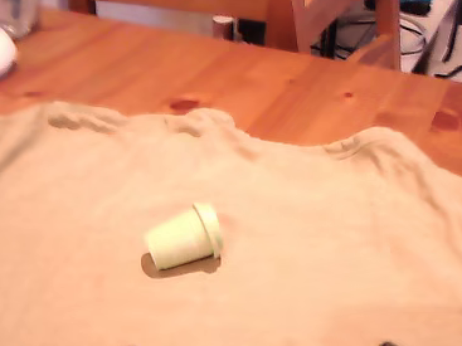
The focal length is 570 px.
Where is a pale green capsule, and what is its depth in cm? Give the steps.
Position in the image: (184, 237)
Opposite edges: (147, 244), (219, 227)
Size in pixels = √((219 − 147)² + (244 − 227)²) = 74 px
Physical size ≈ 4.3 cm
Depth = focal length × physical size / size in pixels = 570 × 4.3 / 74 = 33.1 cm
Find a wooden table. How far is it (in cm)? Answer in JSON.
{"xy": [355, 82], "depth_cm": 54.3}
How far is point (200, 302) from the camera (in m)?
0.32
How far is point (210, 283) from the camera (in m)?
0.33
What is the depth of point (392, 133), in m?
0.40
